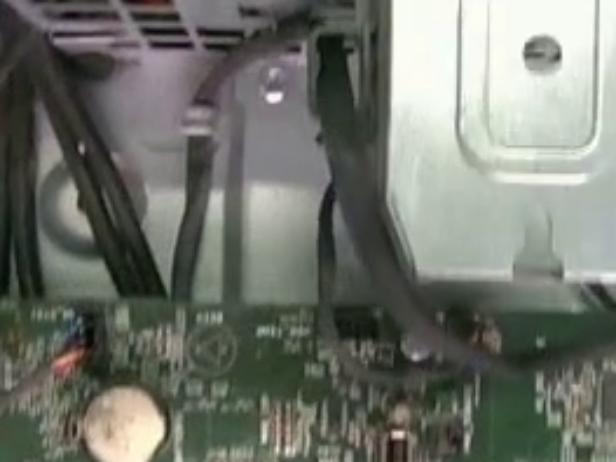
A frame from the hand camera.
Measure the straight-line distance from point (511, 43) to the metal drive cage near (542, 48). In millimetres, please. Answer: approx. 6 mm
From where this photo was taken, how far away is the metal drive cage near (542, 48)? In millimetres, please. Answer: approx. 151 mm
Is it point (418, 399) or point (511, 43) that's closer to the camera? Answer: point (511, 43)
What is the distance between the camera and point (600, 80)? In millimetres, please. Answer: approx. 149 mm
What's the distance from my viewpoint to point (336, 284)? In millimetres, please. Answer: approx. 242 mm
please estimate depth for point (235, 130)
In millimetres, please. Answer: approx. 244 mm
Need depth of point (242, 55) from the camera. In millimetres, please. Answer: approx. 225 mm
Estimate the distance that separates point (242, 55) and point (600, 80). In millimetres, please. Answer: approx. 100 mm
